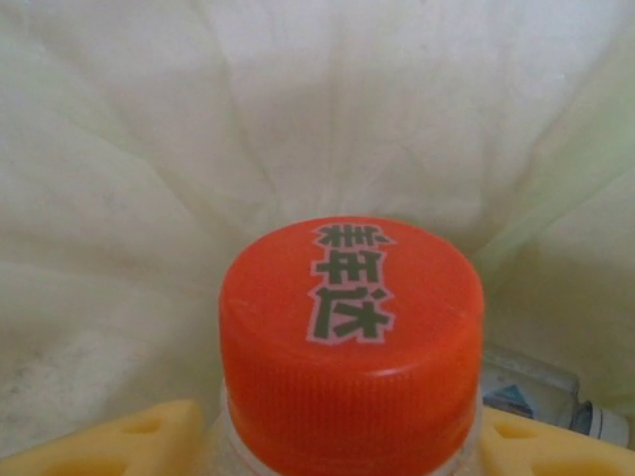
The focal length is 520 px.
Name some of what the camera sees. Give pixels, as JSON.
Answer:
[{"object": "clear plastic bottle", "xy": [350, 346]}]

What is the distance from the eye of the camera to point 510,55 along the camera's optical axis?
13.1cm

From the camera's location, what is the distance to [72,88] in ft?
0.389

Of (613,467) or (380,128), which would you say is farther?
(380,128)

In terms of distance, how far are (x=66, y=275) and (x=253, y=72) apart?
0.078 metres

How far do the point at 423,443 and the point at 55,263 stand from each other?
0.118 metres

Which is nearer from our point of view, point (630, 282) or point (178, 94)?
point (178, 94)

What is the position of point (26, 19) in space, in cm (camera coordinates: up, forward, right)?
(4.3, 10.1, -5.7)

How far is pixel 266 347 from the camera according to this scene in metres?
0.065

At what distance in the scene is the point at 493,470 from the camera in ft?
0.234

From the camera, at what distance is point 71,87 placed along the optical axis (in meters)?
0.118

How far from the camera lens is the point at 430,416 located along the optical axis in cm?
6.6

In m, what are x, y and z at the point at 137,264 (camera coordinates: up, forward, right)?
(-0.009, 0.167, -0.058)

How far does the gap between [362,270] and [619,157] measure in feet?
0.362

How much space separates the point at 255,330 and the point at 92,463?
0.030 m

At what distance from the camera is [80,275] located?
152 mm

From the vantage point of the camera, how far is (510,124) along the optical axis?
6.13 inches

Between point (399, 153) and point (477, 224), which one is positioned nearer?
point (399, 153)
